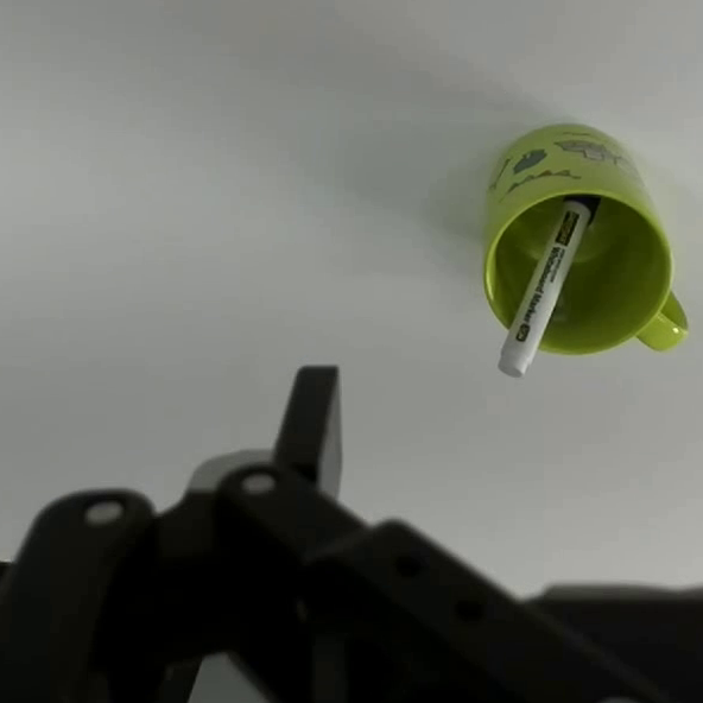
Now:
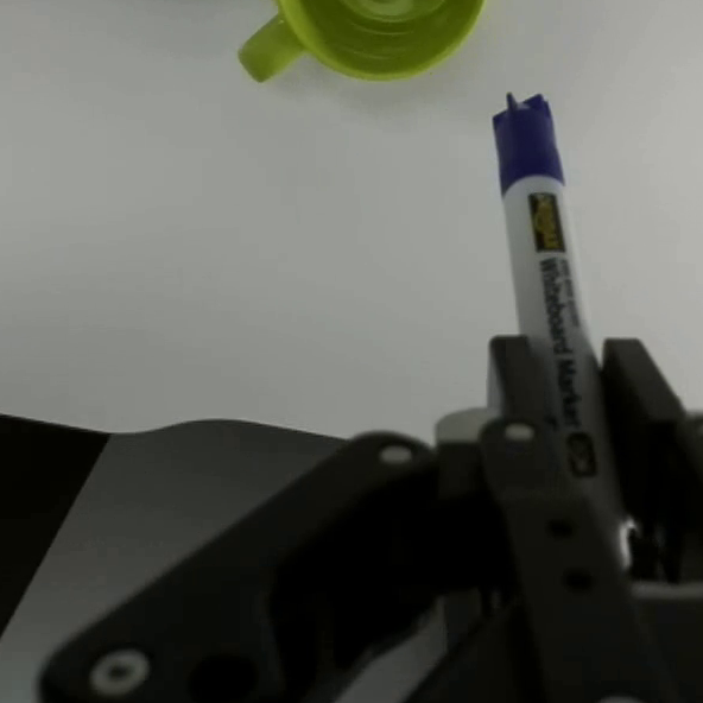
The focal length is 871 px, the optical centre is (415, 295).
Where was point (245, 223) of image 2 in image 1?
[395, 443]
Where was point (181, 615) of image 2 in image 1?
on the gripper
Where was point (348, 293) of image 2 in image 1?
[484, 495]
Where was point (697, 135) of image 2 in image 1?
out of view
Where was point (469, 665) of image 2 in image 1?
on the gripper
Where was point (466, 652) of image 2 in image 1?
on the gripper
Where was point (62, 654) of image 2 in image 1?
on the gripper
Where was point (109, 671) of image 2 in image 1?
on the gripper
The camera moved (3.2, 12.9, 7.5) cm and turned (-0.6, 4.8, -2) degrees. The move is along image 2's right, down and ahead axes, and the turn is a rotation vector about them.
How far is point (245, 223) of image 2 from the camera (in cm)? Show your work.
Same point in image 1: (395, 443)
Lens distortion: small
Corrected for the turn = (395, 443) rotated by (0.6, -4.8, 2) degrees = (317, 432)
Parallax in y = 432 - 223 = 209 px
Pixels from centre = 432 - 295 = 137 px
Depth = (focal length * move down - pixels from centre * move ahead) / parallax = (871 * 12.9 - 137 * 7.5) / 209 = (11235.9 - 1027.5) / 209 = 10208.4 / 209 = 48.8 cm
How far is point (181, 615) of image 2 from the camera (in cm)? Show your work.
Same point in image 1: it moves with the camera, so can't triangulate
Depth: about 9.0 cm
